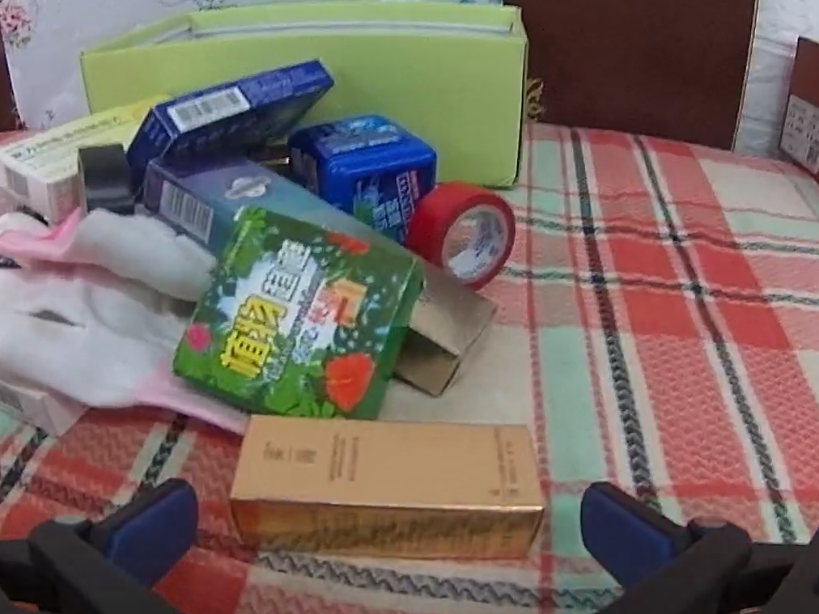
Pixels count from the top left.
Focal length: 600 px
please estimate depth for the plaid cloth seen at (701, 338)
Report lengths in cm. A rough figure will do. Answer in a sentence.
The depth of the plaid cloth seen at (701, 338) is 23 cm.

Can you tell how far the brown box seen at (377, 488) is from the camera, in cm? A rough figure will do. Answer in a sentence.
The brown box seen at (377, 488) lies at roughly 15 cm from the camera.

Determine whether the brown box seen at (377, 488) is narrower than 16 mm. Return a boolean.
False

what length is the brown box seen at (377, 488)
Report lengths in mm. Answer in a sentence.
A ruler laid along the brown box seen at (377, 488) would read about 79 mm.

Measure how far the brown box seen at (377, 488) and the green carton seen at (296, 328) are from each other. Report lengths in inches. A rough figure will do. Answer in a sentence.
As the crow flies, the brown box seen at (377, 488) to the green carton seen at (296, 328) is 2 in.

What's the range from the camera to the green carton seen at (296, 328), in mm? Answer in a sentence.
From the viewpoint of this photo, the green carton seen at (296, 328) is 180 mm away.

